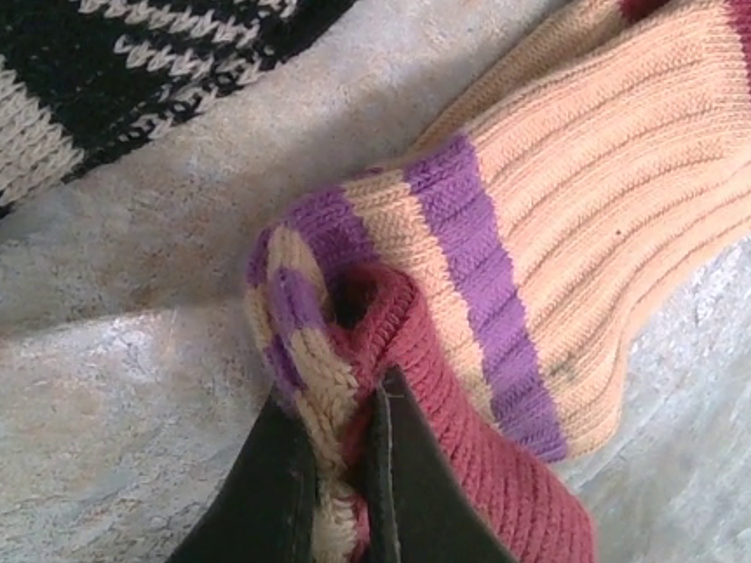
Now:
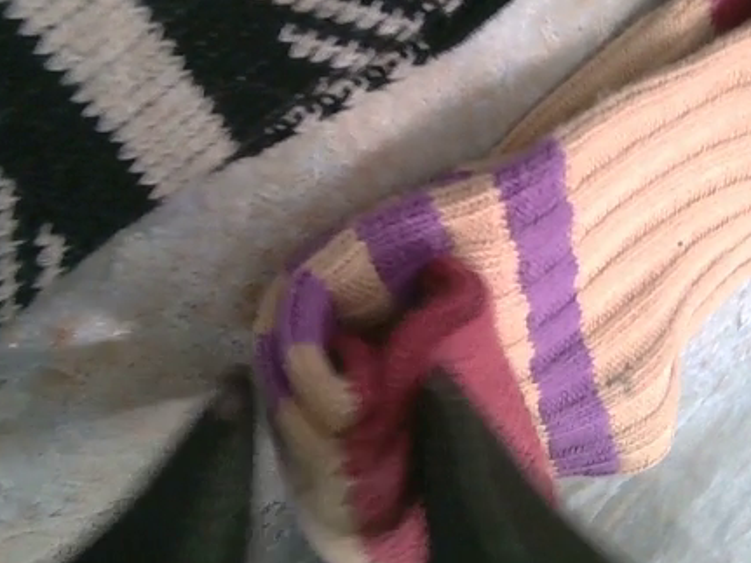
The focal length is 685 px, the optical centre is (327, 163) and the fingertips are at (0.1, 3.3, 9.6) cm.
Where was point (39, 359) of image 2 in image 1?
out of view
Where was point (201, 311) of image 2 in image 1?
[89, 314]
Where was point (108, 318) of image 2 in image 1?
out of view
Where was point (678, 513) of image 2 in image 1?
[655, 513]
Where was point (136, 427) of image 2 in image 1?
[34, 429]
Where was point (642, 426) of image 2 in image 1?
[587, 411]
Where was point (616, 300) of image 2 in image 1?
[557, 292]
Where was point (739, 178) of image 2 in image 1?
[674, 166]
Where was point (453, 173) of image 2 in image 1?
[365, 169]
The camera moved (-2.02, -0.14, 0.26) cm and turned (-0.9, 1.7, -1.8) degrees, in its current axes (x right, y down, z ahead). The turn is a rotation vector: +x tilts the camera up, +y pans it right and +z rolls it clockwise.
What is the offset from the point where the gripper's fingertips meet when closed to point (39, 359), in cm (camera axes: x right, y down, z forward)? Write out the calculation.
Match in image 1: out of view, so can't triangulate
Depth ≈ 8.5 cm
Right of the camera = (x - centre x) × depth / focal length = (39 - 327) × 8.5 / 685 = -3.6 cm
Down from the camera = (y - centre y) × depth / focal length = (359 - 163) × 8.5 / 685 = 2.4 cm
From the fingertips = (right, down, depth) - fingertips = (-3.6, 2.4, 8.5) - (0.1, 3.3, 9.6) = (-3.7, -0.9, -1.1) cm
If I closed now, would that point be between the fingertips? maybe
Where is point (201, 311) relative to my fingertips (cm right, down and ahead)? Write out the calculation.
Match in image 1: (89, 314)
Lens distortion: small
Without the rotation = (89, 314) rotated by (0.9, -1.7, 1.8) degrees = (62, 296)
Shift in x = 62 - 201 = -139 px
Pixels from centre = 62 - 327 = -265 px
Depth = (focal length × move right - pixels from centre × move ahead) / shift = (685 × (-2.02) - (-265) × 0.26) / (-139) = (-1383.7 - (-68.9)) / (-139) = -1314.8 / (-139) = 9.5 cm
Right of the camera = (x - centre x) × depth / focal length = (201 - 327) × 9.5 / 685 = -1.7 cm
Down from the camera = (y - centre y) × depth / focal length = (311 - 163) × 9.5 / 685 = 2.1 cm
From the fingertips = (right, down, depth) - fingertips = (-1.7, 2.1, 9.5) - (0.1, 3.3, 9.6) = (-1.8, -1.2, -0.1) cm
If I closed now, would that point be between the fingertips? maybe
